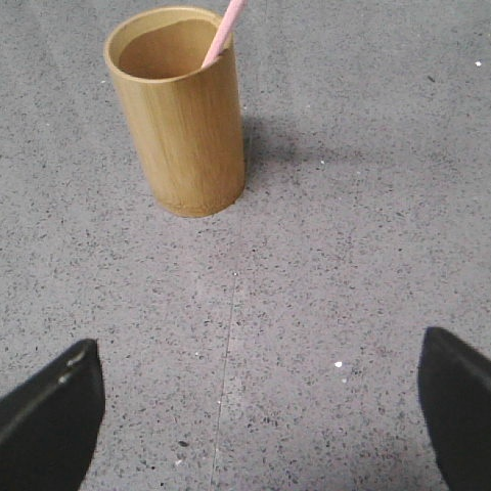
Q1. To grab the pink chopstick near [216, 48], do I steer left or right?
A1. left

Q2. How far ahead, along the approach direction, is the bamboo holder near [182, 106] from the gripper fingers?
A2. ~218 mm

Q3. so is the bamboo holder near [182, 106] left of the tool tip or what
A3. yes

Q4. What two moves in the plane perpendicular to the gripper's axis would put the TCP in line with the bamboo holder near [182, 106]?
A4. left: 51 mm; up: 35 mm

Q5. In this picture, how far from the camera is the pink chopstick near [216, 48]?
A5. ~301 mm

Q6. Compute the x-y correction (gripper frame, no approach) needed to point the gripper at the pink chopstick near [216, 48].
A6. left: 29 mm; up: 68 mm

